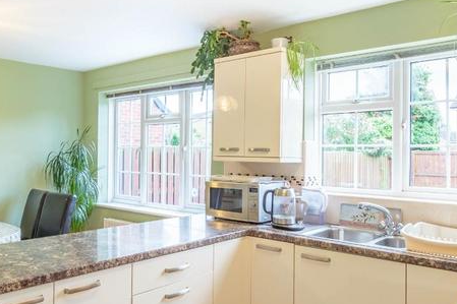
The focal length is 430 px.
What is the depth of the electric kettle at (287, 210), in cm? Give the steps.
Endpoints: (287, 185), (287, 230)
Physical size: about 29.0 cm
Size in the image = 230 - 185 = 45 px
Distance = focal length * physical size / size in the image = 430 * 29.0 / 45 = 277.1 cm
